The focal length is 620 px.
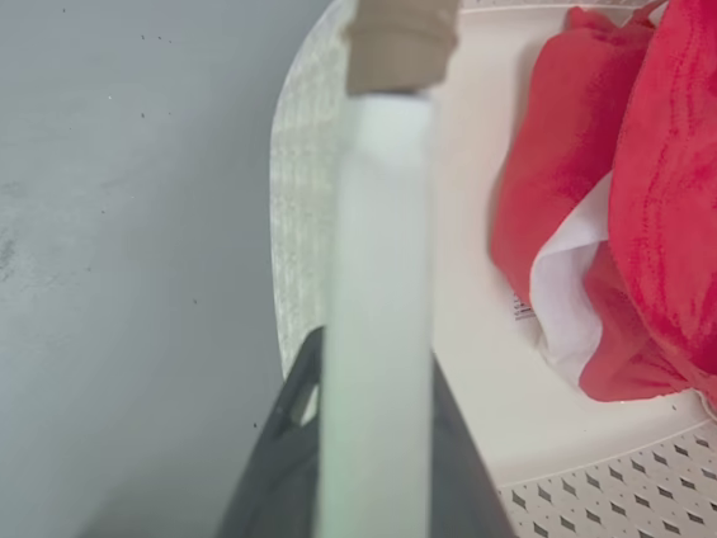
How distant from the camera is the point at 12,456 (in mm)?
438

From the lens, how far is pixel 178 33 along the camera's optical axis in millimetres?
429

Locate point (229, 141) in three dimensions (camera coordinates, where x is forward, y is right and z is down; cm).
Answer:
(44.5, -9.1, -8.9)

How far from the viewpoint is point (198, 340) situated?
467 mm

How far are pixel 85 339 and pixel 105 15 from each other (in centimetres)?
22.0

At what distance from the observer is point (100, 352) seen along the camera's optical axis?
447 millimetres

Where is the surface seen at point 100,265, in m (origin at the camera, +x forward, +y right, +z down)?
(0.438, -0.179, -0.002)

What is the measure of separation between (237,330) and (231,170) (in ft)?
0.39

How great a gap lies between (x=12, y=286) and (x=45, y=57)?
0.15 metres

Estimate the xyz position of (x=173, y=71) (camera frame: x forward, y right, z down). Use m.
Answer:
(0.432, -0.126, -0.133)

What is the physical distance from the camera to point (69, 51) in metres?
0.42

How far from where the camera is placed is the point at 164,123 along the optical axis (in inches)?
17.12

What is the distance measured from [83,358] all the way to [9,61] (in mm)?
202

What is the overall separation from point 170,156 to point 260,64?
9.0 centimetres

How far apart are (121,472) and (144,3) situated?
1.096ft

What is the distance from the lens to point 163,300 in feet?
1.49

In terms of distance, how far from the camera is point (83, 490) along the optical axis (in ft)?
1.50

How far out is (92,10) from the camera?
417 mm
